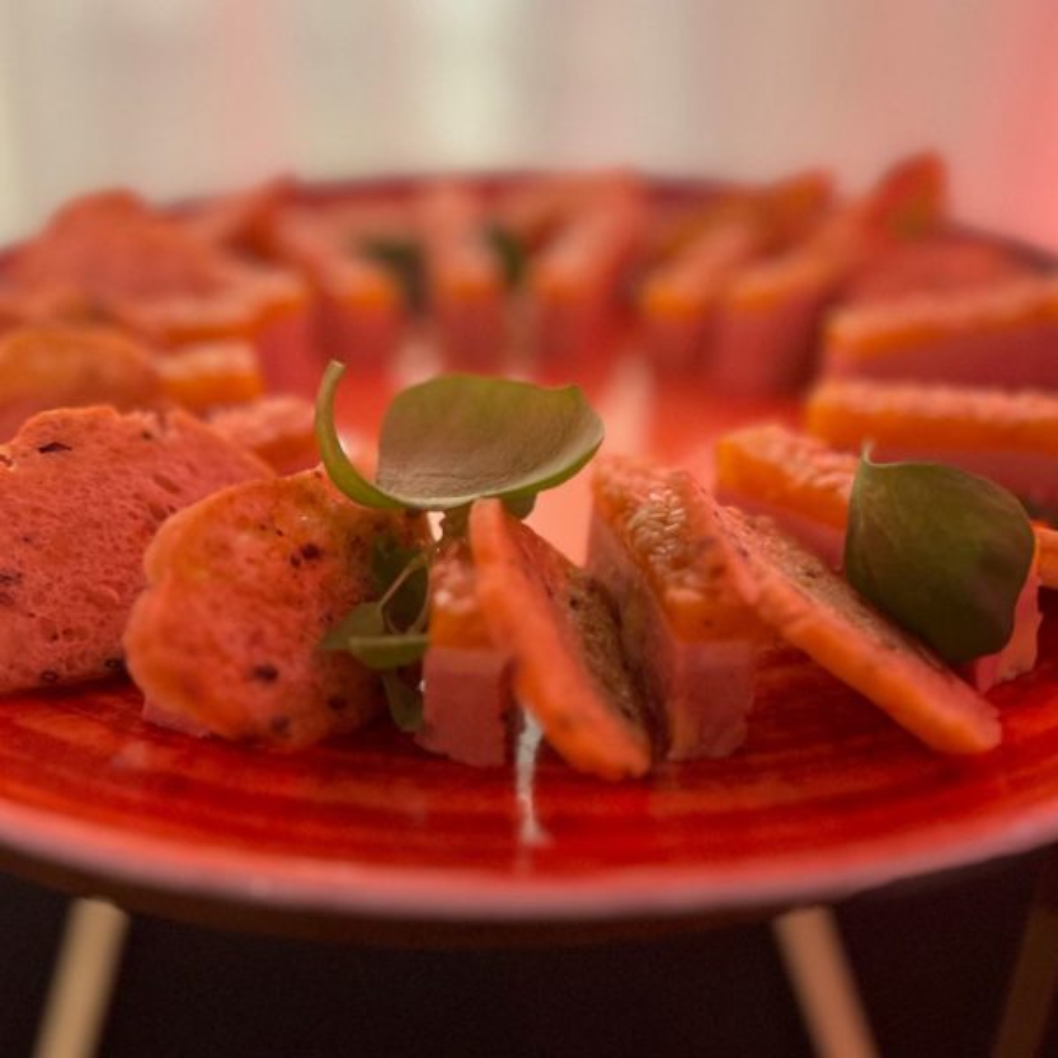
From the image, the width of the microgreen sprig near (443, 480) is estimated at 1.2 in.
The microgreen sprig near (443, 480) appears at a camera distance of 7.6 in.
